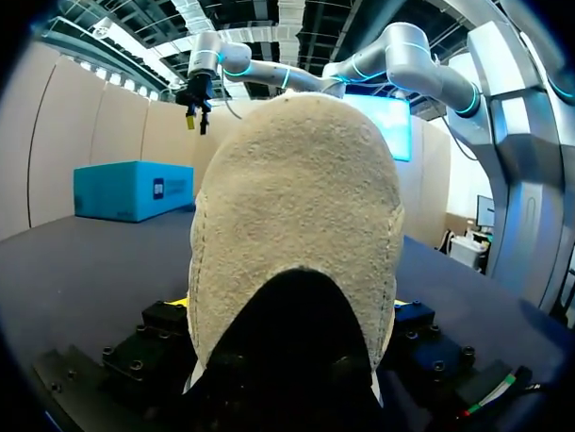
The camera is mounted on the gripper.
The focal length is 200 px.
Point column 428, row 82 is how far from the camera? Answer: 29.5 centimeters
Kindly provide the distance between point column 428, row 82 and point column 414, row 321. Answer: 49.9 centimeters
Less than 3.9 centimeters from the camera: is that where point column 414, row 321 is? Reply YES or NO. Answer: NO
